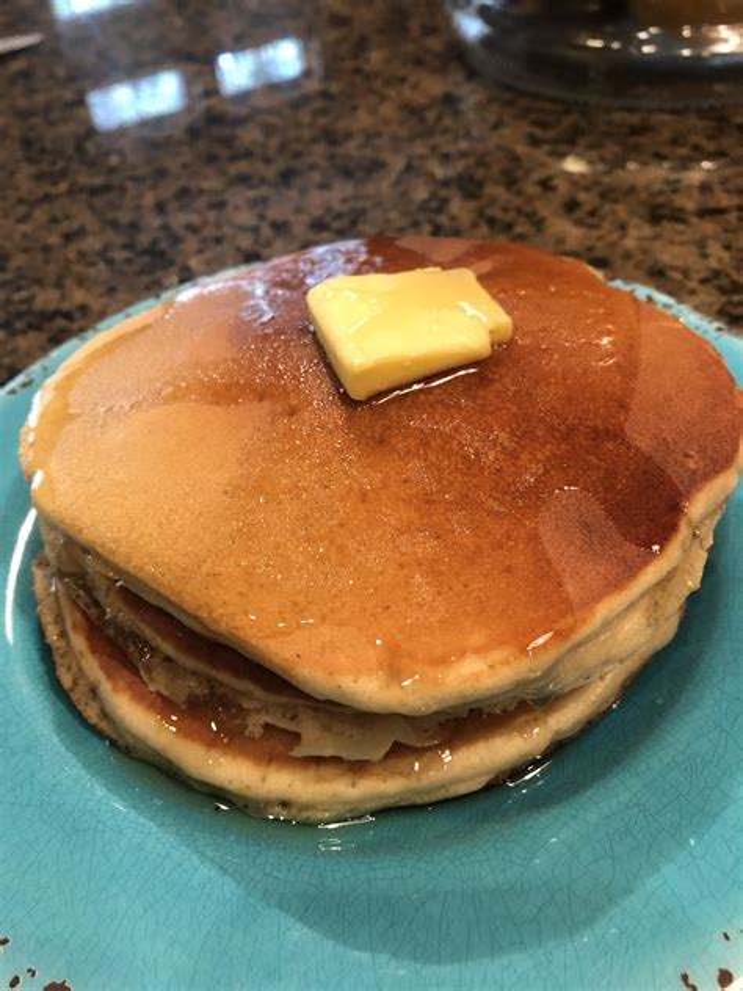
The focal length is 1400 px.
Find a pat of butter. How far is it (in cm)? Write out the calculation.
Pixel: (403, 325)
Endpoints: (317, 333), (508, 317)
Span in pixels = √((508 − 317)² + (333 − 317)²) = 192 px
Actual span ≈ 4.0 cm
Depth = focal length × actual span / span in pixels = 1400 × 4.0 / 192 = 29.2 cm
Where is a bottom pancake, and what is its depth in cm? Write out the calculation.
Pixel: (270, 756)
Endpoints: (72, 700), (594, 718)
Span in pixels = √((594 − 72)² + (718 − 700)²) = 522 px
Actual span ≈ 10.5 cm
Depth = focal length × actual span / span in pixels = 1400 × 10.5 / 522 = 28.2 cm
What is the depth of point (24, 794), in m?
0.276
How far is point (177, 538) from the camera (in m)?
0.274
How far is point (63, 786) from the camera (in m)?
0.278
